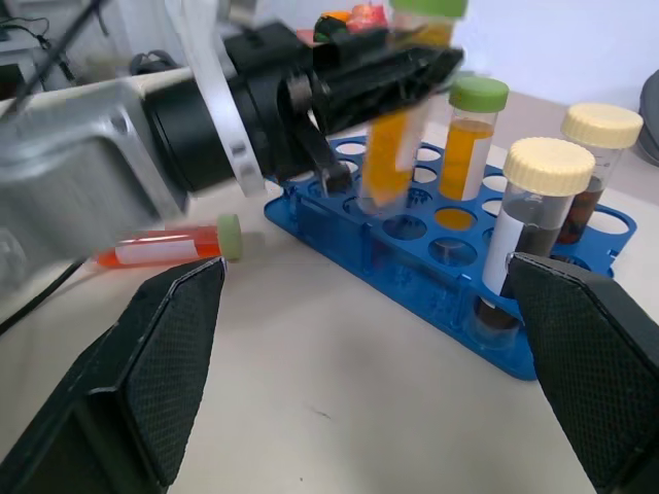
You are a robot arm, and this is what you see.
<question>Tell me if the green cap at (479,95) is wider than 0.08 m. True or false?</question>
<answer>False</answer>
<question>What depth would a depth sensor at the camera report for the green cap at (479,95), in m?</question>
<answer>0.242 m</answer>
